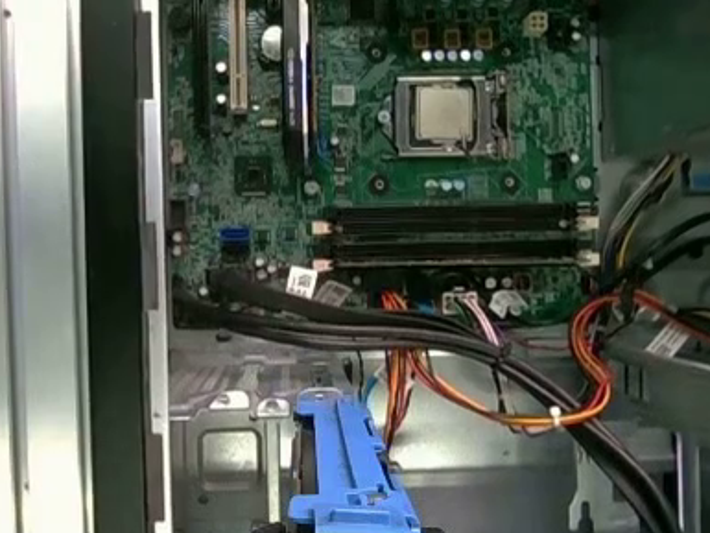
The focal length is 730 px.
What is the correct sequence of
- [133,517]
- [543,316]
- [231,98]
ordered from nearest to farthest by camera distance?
1. [133,517]
2. [231,98]
3. [543,316]

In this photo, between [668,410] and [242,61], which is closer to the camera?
[668,410]

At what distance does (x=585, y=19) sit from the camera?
429mm

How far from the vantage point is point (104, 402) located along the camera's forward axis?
9.82 inches

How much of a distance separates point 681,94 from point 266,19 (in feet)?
0.717

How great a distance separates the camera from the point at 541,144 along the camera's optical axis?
42.7cm

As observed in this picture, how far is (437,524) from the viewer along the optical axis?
17.17 inches

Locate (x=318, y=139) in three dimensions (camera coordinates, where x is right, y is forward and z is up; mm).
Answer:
(-21, 411, 72)

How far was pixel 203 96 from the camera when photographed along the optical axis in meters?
0.403

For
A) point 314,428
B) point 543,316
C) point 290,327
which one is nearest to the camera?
point 314,428

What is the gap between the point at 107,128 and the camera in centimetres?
25.0

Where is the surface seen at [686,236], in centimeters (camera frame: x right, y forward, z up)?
(19.6, 44.4, 1.7)

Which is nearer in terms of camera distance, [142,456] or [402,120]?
[142,456]

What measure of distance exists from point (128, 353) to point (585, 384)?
266 millimetres

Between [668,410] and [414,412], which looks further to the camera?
[414,412]

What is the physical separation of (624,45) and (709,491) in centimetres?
23.5

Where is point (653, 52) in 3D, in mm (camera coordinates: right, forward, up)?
(151, 377, 108)

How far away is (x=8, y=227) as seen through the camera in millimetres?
415

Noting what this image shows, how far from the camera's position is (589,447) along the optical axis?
13.56 inches

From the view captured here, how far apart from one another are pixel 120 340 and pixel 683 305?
1.108ft

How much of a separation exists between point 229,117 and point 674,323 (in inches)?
10.35

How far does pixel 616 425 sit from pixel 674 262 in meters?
0.115

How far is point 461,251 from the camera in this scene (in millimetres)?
411
